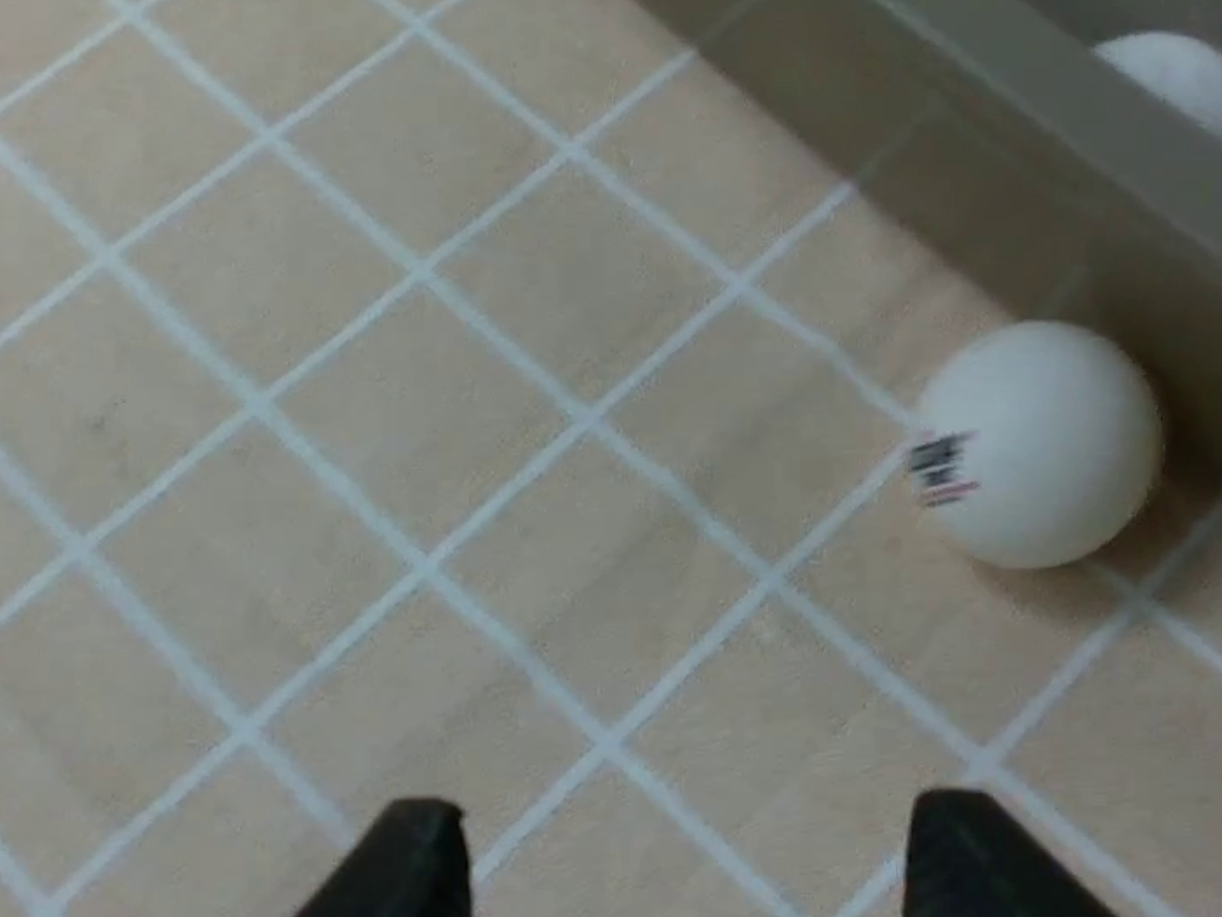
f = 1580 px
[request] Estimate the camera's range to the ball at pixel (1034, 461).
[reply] Depth: 9.7 in.
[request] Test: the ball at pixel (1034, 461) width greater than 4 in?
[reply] No.
